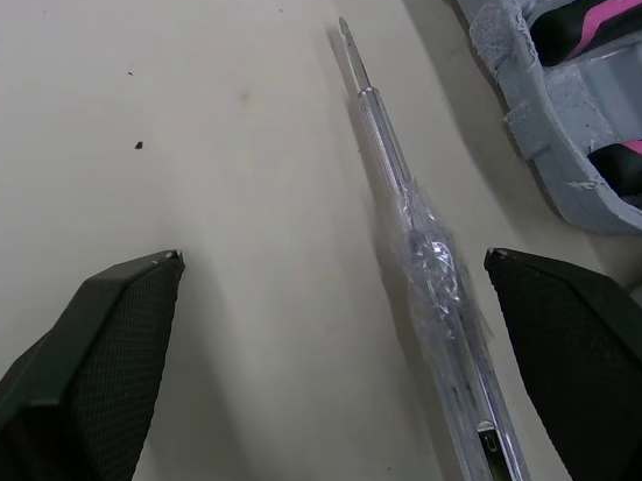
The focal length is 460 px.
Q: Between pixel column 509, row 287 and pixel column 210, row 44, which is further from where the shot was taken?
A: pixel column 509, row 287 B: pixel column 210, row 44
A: B: pixel column 210, row 44
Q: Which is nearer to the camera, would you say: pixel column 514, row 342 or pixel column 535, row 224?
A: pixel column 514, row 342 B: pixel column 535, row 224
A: A: pixel column 514, row 342
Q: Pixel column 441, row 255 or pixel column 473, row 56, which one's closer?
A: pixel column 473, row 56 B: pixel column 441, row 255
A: B: pixel column 441, row 255
